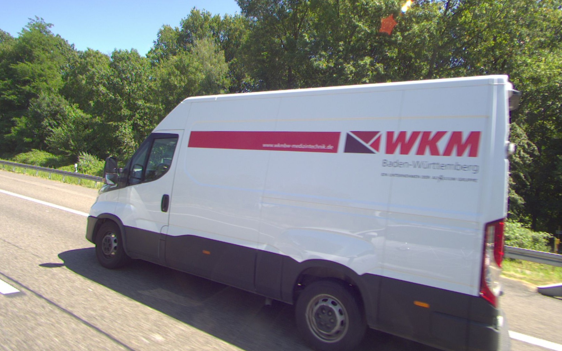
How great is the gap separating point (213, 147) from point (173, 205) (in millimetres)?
969

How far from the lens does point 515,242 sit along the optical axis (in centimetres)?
249

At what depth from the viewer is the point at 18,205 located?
10.2m

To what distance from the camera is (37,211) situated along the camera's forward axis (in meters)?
9.49

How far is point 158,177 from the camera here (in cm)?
442

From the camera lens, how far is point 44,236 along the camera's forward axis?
6.49 meters

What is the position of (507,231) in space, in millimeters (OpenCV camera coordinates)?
(1708, 410, 2537)

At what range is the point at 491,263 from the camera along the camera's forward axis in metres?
2.53

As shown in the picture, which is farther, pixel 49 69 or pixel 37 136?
pixel 49 69

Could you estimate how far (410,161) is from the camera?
2988 millimetres

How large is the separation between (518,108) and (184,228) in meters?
3.65

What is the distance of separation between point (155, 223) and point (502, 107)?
158 inches

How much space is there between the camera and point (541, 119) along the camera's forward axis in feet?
8.56

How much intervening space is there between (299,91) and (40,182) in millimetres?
21854

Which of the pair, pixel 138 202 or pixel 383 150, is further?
pixel 138 202

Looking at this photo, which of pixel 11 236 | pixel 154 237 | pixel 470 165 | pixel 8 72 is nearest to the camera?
pixel 470 165

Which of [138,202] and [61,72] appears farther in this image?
[61,72]

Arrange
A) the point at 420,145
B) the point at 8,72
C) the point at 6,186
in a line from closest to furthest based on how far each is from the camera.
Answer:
1. the point at 420,145
2. the point at 6,186
3. the point at 8,72

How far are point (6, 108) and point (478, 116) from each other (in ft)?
249

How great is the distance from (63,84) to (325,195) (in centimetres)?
7500

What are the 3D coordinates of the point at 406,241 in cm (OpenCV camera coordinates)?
(108, 54, 289)

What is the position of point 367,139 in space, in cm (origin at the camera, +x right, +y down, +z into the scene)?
(83, -33, 325)

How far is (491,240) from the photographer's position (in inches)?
100
